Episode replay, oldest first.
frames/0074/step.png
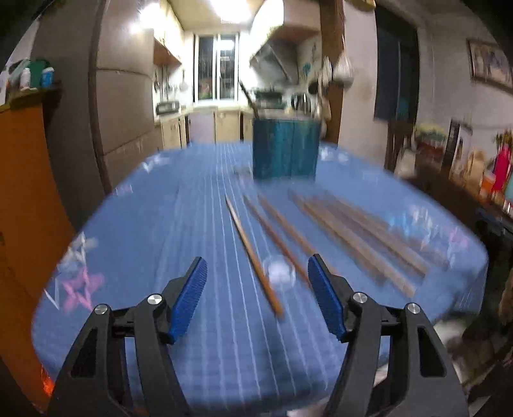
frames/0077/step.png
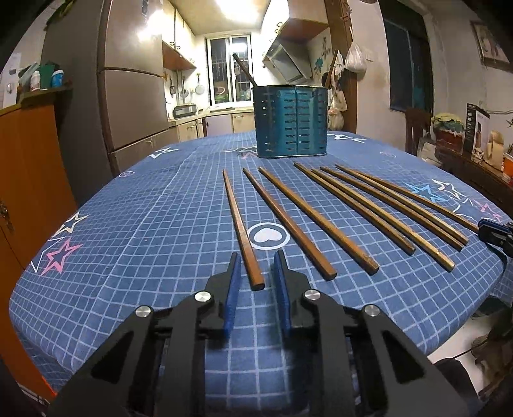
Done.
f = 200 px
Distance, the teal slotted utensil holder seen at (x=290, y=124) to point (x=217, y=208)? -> distance from the teal slotted utensil holder seen at (x=290, y=124) to point (x=217, y=208) is roughly 0.228 m
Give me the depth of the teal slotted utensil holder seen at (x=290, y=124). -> Along the camera's viewing axis, the teal slotted utensil holder seen at (x=290, y=124) is 0.332 m out.
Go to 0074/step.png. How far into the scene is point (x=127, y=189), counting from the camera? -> Measured from the camera, point (x=127, y=189) is 0.396 m away.
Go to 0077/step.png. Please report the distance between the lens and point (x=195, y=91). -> Point (x=195, y=91) appears at a camera distance of 2.745 m.
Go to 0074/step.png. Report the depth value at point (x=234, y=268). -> Measured from the camera, point (x=234, y=268) is 0.216 m away.
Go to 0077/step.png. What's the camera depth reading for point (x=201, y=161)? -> The camera sees point (x=201, y=161) at a depth of 0.382 m.
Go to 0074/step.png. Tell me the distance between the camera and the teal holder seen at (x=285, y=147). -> The teal holder seen at (x=285, y=147) appears at a camera distance of 0.359 m.
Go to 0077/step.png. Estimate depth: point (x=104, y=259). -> Point (x=104, y=259) has a depth from the camera of 0.138 m.
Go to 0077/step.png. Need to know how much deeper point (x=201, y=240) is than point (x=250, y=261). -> The front-to-back separation from point (x=250, y=261) back to point (x=201, y=240) is 0.030 m.
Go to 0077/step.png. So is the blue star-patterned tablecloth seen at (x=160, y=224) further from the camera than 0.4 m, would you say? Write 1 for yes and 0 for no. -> 0
